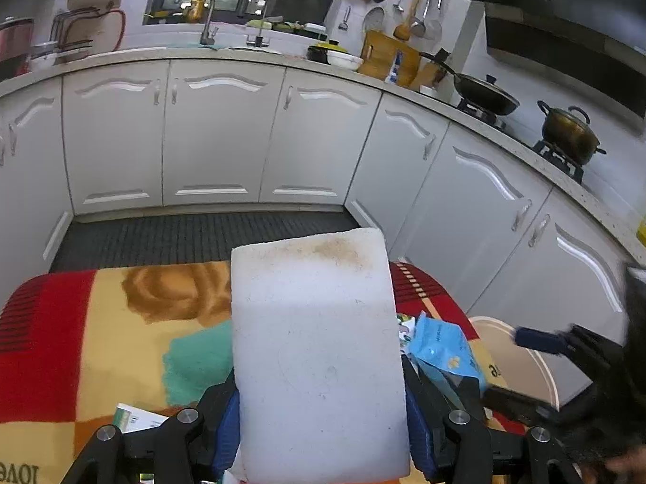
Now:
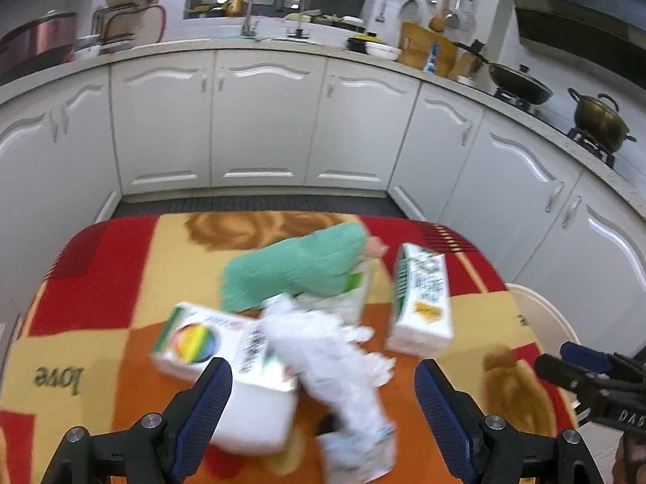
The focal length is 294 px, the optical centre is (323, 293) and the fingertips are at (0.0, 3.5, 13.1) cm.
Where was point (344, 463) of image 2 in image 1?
out of view
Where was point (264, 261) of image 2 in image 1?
[208, 351]
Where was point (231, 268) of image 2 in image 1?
[172, 355]
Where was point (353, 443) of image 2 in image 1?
out of view
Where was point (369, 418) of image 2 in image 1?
out of view
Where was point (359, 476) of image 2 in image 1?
out of view
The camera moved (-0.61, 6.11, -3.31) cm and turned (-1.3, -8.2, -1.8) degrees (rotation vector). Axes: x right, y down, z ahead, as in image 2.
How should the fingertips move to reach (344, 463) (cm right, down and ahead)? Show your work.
Match in image 1: out of view, so can't triangulate
Depth ≈ 14.0 cm
Right of the camera ≈ 1.2 cm
Down from the camera ≈ 9.3 cm
From the fingertips = (right, down, depth) − fingertips = (1.2, 9.3, 14.0) − (0.0, 3.5, 13.1) = (1.2, 5.8, 0.9) cm
Is that point where the fingertips would close? no
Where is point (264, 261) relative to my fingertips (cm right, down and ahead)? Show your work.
Match in image 1: (208, 351)
Lens distortion: small
With the camera's turn undone = (208, 351) rotated by (1.3, 8.2, 1.8) degrees = (253, 339)
Parallax in y = 339 − 261 = 78 px
Pixels from centre = 339 − 293 = 46 px
Depth = (focal length × move down − pixels from centre × move ahead) ÷ parallax = (294 × 6.11 − 46 × (-3.31)) ÷ 78 = (1796.34 − (-152.26)) ÷ 78 = 1948.6 ÷ 78 = 25.0 cm
Right of the camera = (x − centre x) × depth ÷ focal length = (264 − 323) × 25.0 ÷ 294 = -5.0 cm
Down from the camera = (y − centre y) × depth ÷ focal length = (261 − 293) × 25.0 ÷ 294 = -2.7 cm
From the fingertips = (right, down, depth) − fingertips = (-5.0, -2.7, 25.0) − (0.0, 3.5, 13.1) = (-5.0, -6.2, 11.9) cm
Is that point where the fingertips would close? no
